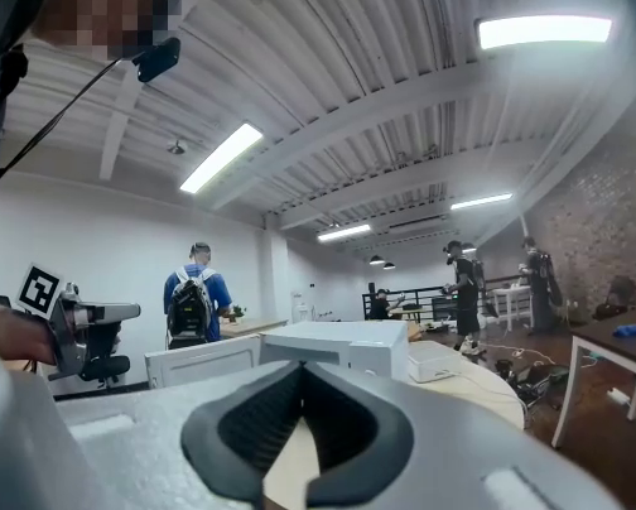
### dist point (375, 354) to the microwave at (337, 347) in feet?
0.4

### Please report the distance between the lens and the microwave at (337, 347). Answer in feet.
1.4

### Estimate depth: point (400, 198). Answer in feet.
12.7

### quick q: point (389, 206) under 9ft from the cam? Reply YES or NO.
NO

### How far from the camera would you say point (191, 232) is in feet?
8.4

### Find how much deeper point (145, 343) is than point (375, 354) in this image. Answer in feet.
4.5

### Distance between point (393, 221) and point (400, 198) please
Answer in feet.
2.5

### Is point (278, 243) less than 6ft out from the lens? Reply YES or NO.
NO

